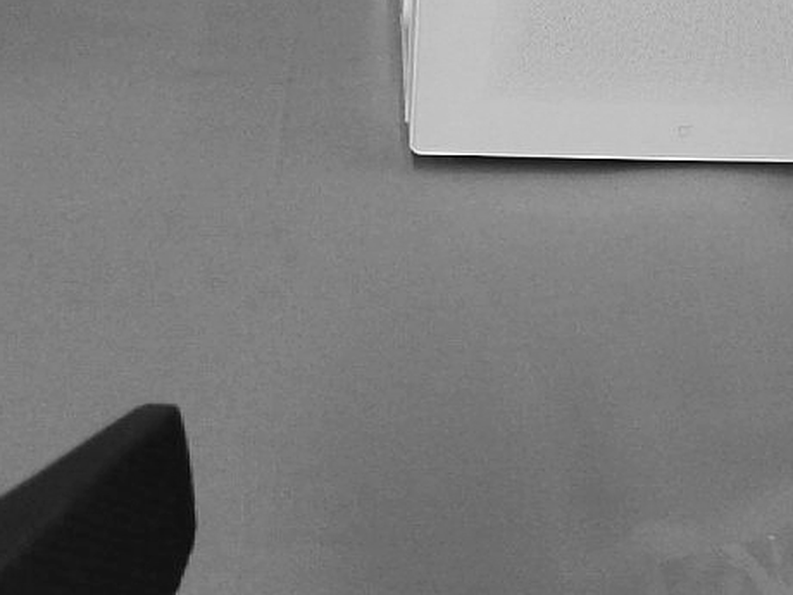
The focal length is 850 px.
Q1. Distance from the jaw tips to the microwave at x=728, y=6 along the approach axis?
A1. 38.8 cm.

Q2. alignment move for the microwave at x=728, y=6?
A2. Right by 13.3 cm / up by 2.6 cm.

